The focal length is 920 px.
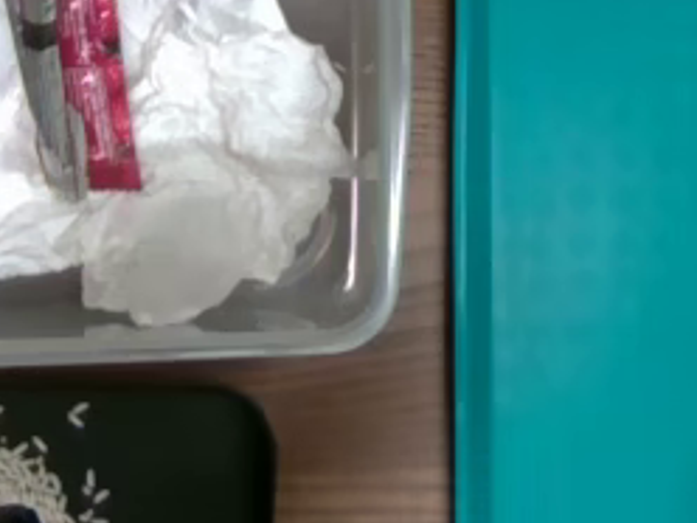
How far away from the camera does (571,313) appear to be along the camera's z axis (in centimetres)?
36.9

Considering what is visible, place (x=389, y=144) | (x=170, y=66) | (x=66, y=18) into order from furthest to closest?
(x=389, y=144) > (x=170, y=66) > (x=66, y=18)

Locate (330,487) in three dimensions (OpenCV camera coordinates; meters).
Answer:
(-0.006, 0.089, 0.370)

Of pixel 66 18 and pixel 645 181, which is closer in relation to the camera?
pixel 66 18

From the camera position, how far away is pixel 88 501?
36.6 centimetres

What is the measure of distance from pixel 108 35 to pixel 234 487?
0.570ft

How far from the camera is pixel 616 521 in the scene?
367 mm

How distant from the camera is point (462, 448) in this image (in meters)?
0.362

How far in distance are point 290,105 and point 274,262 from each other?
57 millimetres

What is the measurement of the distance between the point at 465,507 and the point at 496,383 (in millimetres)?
50

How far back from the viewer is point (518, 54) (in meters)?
0.370

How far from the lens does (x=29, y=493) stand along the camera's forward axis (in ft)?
1.203

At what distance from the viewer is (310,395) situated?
0.370m

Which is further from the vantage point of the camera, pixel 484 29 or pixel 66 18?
pixel 484 29

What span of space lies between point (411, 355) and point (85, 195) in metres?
0.136

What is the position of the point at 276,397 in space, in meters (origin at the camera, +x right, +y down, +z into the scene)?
(-0.027, 0.053, 0.370)

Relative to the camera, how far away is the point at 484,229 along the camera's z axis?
14.45 inches

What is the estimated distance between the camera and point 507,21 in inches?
14.58

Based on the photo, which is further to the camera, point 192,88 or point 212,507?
point 212,507

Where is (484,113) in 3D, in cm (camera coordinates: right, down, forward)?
(5.6, -6.0, 36.8)

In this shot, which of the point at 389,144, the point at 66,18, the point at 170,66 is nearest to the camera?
the point at 66,18

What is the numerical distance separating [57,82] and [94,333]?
88mm

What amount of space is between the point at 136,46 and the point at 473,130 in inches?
5.13
